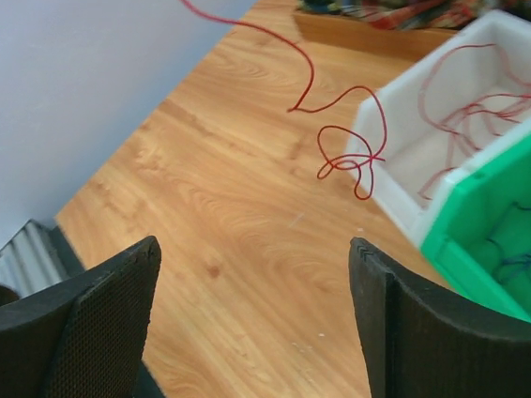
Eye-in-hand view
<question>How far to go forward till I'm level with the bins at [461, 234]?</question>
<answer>8.8 cm</answer>
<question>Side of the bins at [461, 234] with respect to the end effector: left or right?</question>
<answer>right</answer>
